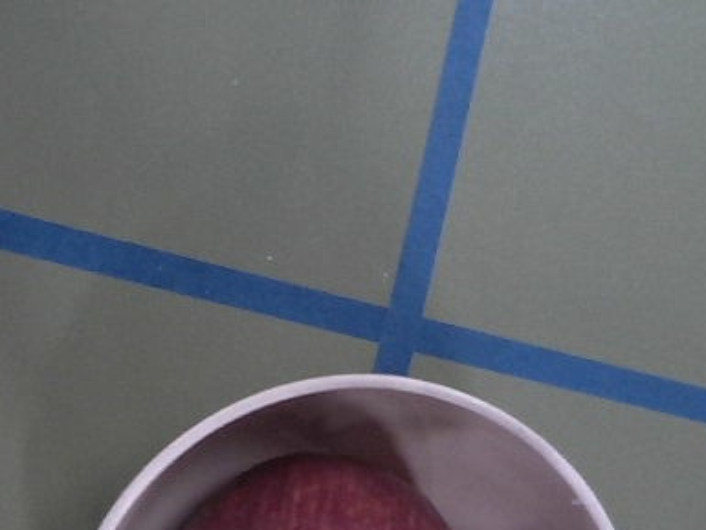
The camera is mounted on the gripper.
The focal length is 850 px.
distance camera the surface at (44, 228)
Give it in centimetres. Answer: 22.1 centimetres
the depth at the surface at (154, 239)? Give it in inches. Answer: 8.9 inches
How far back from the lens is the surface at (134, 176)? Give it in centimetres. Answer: 22.6 centimetres
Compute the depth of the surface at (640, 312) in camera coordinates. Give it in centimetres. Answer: 25.2 centimetres
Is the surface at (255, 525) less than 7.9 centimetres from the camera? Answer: No
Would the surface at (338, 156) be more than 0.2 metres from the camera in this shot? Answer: Yes
